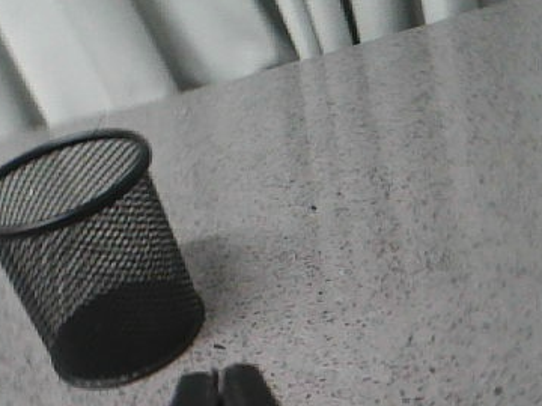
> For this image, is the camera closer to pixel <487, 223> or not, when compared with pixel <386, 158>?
yes
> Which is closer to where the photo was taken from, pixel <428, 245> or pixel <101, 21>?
pixel <428, 245>
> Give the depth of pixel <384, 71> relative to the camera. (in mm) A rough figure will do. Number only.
587
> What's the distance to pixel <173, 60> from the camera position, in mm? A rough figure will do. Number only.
694
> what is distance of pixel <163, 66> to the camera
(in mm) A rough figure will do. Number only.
682
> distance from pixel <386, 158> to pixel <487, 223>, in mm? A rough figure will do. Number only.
99
